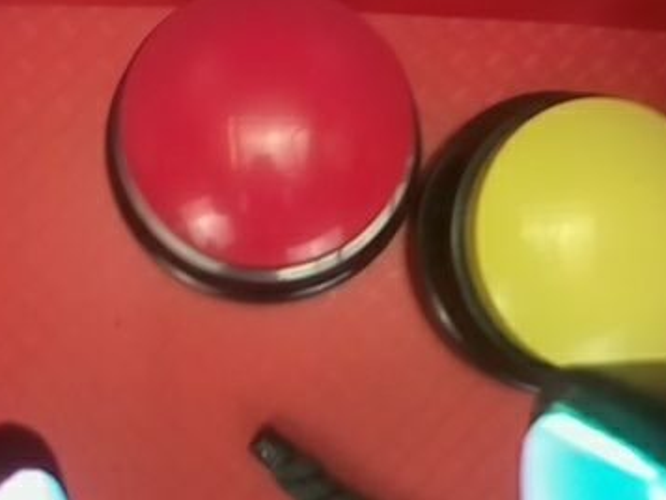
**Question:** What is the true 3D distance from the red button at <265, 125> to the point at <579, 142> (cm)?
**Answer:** 7.7

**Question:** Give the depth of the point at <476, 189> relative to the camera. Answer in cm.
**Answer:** 15.4

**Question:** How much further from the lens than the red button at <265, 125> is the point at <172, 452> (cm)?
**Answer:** 3.1

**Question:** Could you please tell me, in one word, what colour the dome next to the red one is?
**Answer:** Yellow

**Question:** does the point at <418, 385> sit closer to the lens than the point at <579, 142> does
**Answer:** Nope

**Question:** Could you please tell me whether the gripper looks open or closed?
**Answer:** The gripper appears to be open, with its tips apart at the lower left and lower right.

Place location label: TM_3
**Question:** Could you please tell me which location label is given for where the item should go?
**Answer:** Label TM_3

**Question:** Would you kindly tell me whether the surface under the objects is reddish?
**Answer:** Yes, the surface is reddish.

